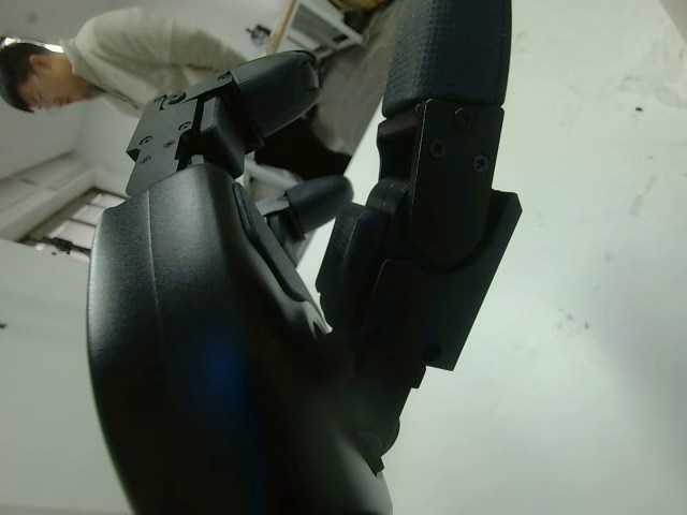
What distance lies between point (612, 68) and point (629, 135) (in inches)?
2.04

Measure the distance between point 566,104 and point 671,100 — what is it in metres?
0.059

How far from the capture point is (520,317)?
7.46 inches

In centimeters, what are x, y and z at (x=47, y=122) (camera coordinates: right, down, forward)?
(-252.4, -110.9, 274.8)

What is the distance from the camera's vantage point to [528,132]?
0.226 meters

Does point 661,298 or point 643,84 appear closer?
point 661,298

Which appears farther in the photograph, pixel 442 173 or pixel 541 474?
pixel 541 474

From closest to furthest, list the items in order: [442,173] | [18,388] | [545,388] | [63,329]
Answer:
[442,173]
[545,388]
[18,388]
[63,329]

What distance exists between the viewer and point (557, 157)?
0.656ft

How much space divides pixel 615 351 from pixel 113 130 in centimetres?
389.9

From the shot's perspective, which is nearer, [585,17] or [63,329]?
[585,17]

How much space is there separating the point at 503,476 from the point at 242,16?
3.279 metres

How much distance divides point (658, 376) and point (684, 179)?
8.9 centimetres

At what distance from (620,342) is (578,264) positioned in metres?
0.044

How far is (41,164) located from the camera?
2876 millimetres

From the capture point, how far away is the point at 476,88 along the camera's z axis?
69 millimetres

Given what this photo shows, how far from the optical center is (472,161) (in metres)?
0.071

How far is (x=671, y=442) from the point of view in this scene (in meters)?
0.117

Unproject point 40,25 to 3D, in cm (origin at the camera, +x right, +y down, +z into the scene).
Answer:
(-216.2, -164.2, 223.5)

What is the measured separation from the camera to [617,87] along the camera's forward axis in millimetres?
179

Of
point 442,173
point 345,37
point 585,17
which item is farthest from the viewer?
point 345,37

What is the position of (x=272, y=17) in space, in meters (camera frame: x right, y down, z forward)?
(-0.512, -1.874, 2.571)

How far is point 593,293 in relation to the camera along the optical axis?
16.0cm
